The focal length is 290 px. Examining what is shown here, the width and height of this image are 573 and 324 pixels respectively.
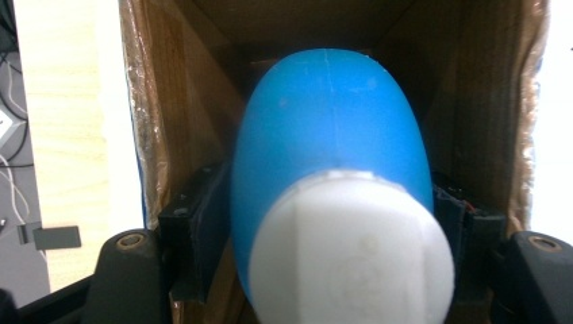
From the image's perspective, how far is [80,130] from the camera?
267mm

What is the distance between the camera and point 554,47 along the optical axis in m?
0.219

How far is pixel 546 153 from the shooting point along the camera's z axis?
22.8cm

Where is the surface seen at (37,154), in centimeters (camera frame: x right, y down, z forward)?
(-23.5, -0.7, 27.3)

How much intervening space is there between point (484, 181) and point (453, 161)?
15mm

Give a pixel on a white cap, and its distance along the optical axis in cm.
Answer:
[352,249], 5.5 cm

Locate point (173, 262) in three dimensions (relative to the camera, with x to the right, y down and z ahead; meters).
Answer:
(-0.026, 0.023, 0.066)

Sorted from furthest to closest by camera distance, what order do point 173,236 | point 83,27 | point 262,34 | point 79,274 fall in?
1. point 79,274
2. point 83,27
3. point 262,34
4. point 173,236

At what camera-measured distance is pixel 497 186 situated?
67 mm

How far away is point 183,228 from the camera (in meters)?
0.065

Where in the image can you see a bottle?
(331,147)

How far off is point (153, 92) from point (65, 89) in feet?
0.869

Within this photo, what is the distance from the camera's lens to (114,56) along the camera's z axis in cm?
24.4

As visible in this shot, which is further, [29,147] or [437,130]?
[29,147]

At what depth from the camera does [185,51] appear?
8.6 centimetres

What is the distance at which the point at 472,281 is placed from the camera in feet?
0.232

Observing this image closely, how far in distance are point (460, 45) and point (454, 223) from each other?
5.9 cm

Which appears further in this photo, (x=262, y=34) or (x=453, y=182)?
(x=262, y=34)
